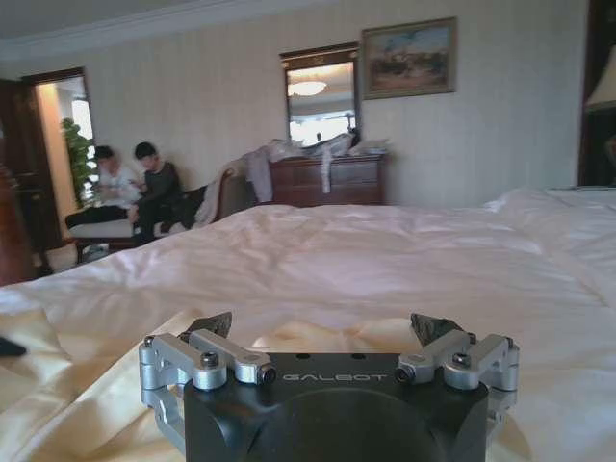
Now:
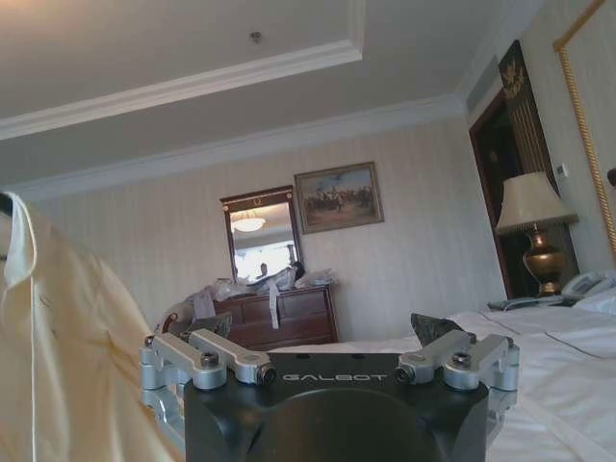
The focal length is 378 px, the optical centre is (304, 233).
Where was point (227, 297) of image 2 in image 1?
[281, 159]
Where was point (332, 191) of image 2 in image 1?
[402, 52]
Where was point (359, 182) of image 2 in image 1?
[434, 43]
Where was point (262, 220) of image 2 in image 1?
[322, 84]
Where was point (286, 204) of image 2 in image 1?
[350, 65]
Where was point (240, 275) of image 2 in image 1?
[294, 139]
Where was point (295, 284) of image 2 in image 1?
[349, 151]
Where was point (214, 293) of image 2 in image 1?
[268, 153]
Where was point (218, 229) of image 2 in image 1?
[276, 88]
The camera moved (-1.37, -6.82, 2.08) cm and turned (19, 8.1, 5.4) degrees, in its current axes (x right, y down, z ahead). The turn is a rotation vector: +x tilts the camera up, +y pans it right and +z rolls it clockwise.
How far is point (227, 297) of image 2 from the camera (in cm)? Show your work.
Match in image 1: (281, 159)
Lens distortion: small
Corrected for the turn = (281, 159) rotated by (-19, -8.1, -5.4) degrees = (226, 291)
Disparity in y = 291 - 297 = -6 px, too small to triangulate
Depth ≈ 333.7 cm
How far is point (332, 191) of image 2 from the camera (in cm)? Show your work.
Match in image 1: (402, 52)
Lens distortion: small
Corrected for the turn = (402, 52) rotated by (-19, -8.1, -5.4) degrees = (330, 187)
Disparity in y = 187 - 191 = -4 px, too small to triangulate
Depth ≈ 379.0 cm
